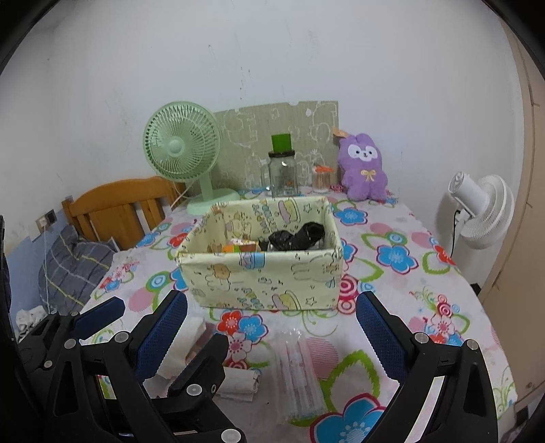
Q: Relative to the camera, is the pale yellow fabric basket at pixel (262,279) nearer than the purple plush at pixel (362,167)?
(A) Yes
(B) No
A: A
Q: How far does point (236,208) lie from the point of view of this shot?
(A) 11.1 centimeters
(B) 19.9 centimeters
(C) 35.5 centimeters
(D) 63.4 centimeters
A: C
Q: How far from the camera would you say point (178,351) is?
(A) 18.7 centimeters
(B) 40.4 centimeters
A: A
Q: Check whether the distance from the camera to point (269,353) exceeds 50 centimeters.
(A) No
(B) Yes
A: A
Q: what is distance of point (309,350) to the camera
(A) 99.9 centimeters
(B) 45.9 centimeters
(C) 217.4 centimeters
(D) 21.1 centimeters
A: D
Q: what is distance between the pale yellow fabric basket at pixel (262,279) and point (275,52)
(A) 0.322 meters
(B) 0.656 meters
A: B
